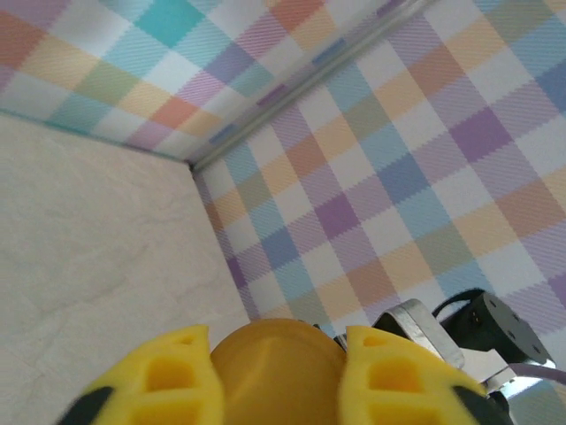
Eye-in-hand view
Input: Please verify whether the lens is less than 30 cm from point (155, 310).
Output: no
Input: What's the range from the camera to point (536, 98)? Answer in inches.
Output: Point (536, 98) sits about 27 in away.
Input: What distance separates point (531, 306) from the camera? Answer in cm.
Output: 67 cm, roughly.
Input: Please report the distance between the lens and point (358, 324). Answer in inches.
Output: The camera is 32 in from point (358, 324).
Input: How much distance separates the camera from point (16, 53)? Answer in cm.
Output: Estimated at 52 cm.
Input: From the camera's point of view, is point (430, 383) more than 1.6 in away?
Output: yes
